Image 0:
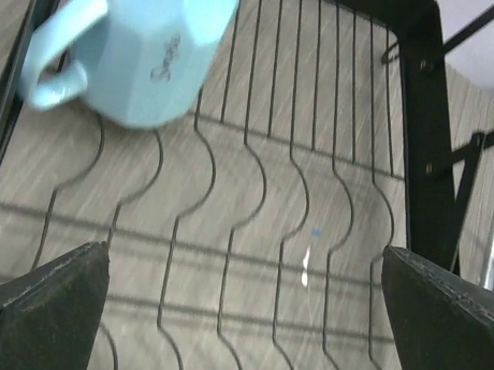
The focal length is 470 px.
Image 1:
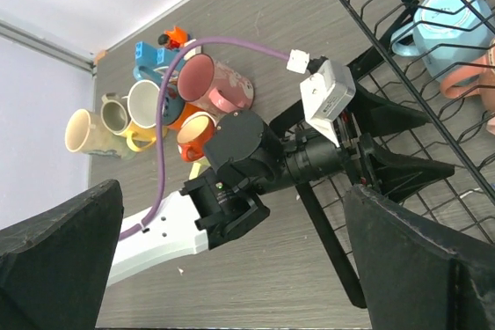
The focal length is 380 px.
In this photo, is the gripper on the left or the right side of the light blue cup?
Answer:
left
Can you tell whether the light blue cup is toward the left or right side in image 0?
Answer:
left
